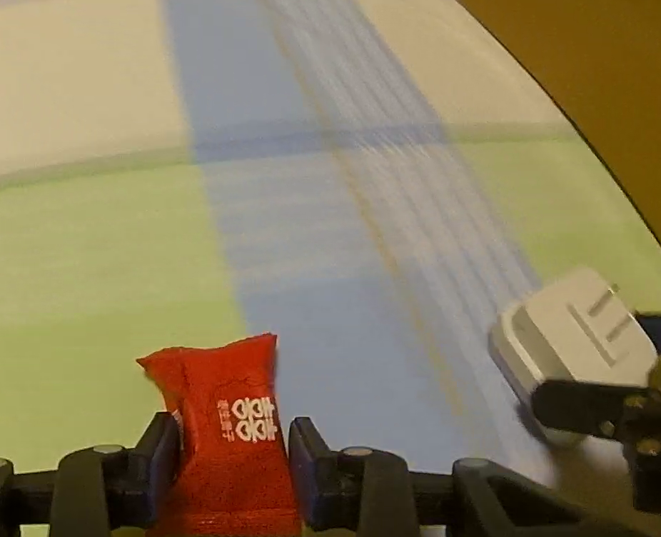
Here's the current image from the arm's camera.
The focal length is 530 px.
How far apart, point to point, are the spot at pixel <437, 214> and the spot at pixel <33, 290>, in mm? 182
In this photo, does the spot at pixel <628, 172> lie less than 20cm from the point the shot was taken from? nope
